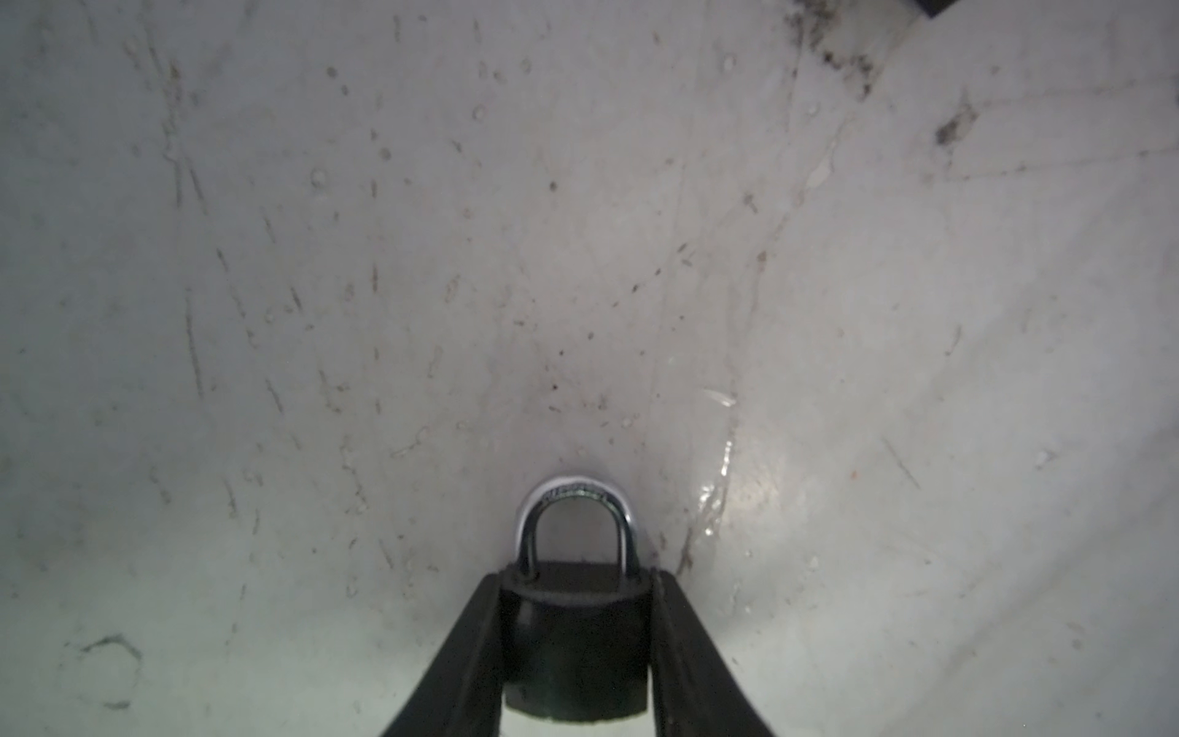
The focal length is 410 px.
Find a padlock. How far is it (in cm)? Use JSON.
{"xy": [575, 620], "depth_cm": 8.3}
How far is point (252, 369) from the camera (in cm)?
9.0
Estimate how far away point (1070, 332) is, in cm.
8.5
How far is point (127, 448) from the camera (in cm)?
9.4
